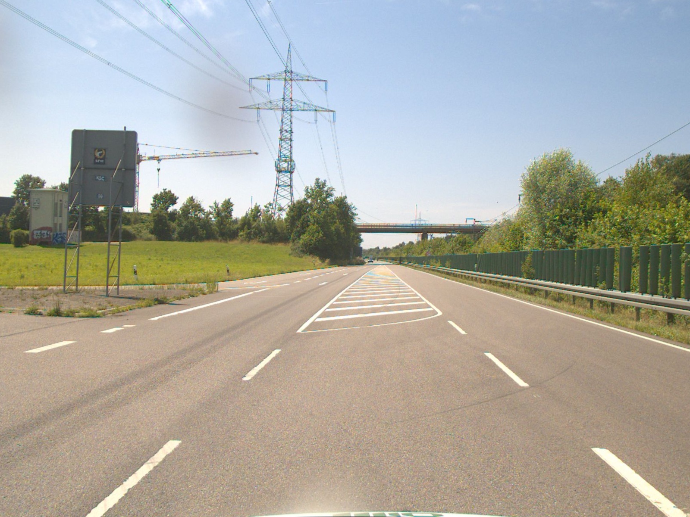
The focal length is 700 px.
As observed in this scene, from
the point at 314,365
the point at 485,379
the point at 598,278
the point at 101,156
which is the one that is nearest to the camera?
the point at 485,379

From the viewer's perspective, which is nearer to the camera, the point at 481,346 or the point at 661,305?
the point at 481,346

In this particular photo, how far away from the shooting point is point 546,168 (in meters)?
38.4

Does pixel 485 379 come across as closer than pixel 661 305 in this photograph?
Yes

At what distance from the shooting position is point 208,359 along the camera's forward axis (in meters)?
10.7

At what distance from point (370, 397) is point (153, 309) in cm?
1360

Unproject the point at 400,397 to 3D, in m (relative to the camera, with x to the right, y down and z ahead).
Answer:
(0.62, 1.48, 7.78)

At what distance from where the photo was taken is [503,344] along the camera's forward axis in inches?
499

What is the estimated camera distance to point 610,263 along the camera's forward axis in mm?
20822

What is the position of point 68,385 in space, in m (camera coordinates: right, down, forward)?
(-3.30, 1.45, 8.36)

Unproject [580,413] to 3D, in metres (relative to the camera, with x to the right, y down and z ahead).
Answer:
(2.36, 1.48, 6.96)

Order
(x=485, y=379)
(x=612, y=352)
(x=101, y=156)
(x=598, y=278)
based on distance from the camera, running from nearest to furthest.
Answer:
(x=485, y=379) < (x=612, y=352) < (x=598, y=278) < (x=101, y=156)

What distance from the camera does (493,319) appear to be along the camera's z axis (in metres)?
17.9

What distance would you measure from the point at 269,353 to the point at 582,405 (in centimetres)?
539

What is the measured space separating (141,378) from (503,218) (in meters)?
53.4

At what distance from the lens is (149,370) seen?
9.64m

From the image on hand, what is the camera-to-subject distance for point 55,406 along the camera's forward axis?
7.32 meters

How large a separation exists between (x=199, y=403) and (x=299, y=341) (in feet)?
18.5

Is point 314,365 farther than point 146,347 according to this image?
No

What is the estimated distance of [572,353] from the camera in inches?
455

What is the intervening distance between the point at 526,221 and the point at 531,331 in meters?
27.8

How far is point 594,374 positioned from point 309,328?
7275 mm

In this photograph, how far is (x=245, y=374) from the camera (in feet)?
30.4
